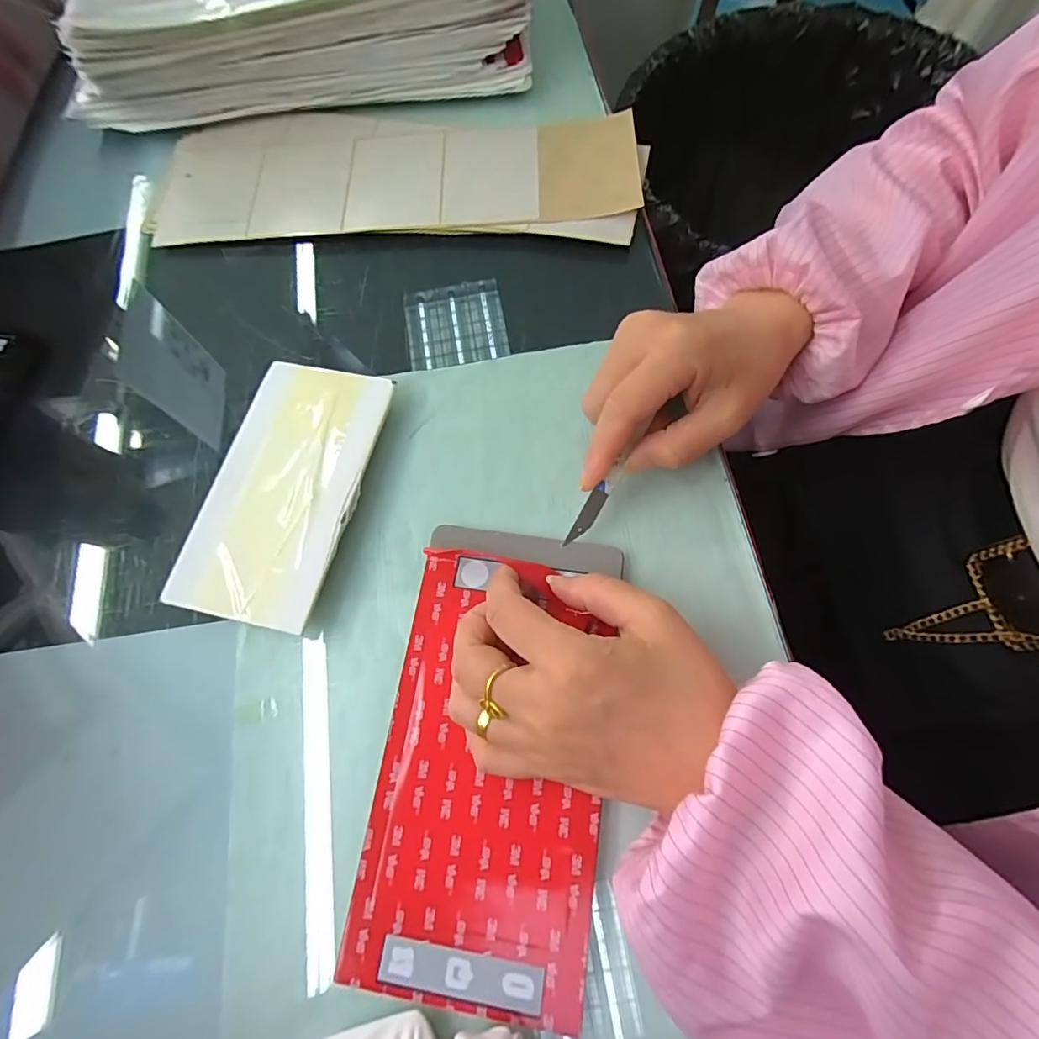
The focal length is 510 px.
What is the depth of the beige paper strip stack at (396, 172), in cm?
35.8
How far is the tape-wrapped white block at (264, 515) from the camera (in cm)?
28.3
